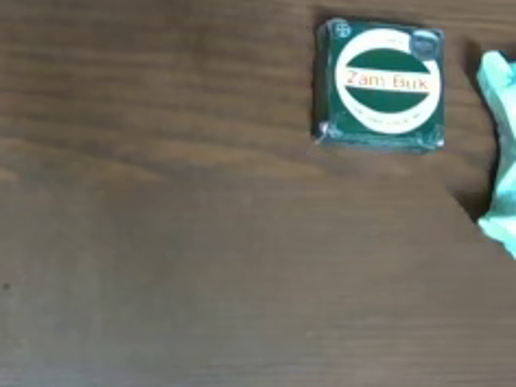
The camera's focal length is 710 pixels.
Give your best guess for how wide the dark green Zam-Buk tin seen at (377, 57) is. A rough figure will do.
0.06 m

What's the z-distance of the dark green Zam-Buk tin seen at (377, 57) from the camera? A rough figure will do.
0.36 m

